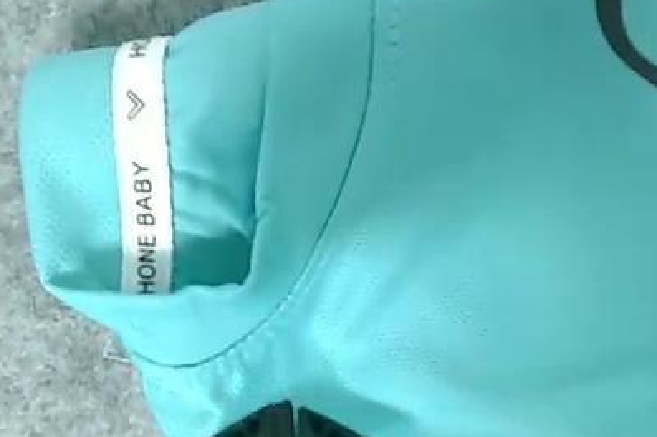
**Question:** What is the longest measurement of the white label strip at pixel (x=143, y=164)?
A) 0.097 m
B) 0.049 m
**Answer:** B

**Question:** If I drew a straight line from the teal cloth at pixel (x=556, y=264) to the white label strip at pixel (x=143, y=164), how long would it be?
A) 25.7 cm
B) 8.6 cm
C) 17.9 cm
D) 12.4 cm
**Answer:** B

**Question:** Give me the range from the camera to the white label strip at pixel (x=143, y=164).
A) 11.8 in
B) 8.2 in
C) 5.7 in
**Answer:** C

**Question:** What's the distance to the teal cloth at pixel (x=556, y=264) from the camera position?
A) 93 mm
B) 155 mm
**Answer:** B

